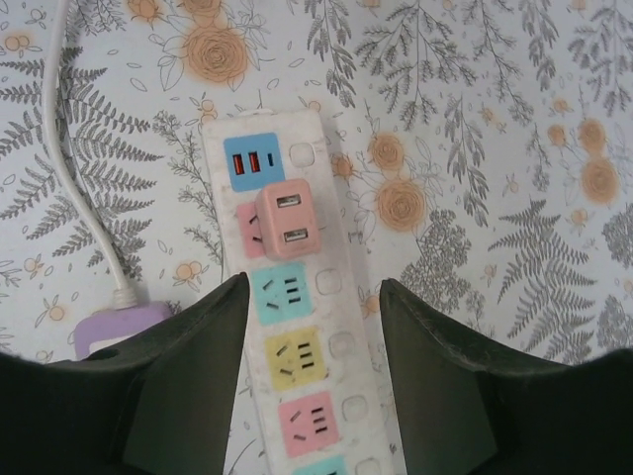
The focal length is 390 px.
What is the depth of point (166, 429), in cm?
7.1
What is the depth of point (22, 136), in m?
0.24
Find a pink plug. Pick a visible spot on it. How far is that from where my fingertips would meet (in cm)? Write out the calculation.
Where the fingertips would meet: at (313, 286), depth ≈ 14.9 cm
Pink plug: at (287, 223), depth ≈ 20.1 cm
Forward = object depth - fingertip depth = 20.1 - 14.9 = 5.2 cm
Right of the fingertips ≈ -1.4 cm
Down from the fingertips ≈ -2.6 cm
Distance = √(forward² + right² + down²) = √(5.2² + (-1.4)² + (-2.6)²) = 6.0 cm
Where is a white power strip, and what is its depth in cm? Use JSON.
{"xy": [341, 341], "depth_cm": 25.1}
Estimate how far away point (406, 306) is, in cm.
11.0
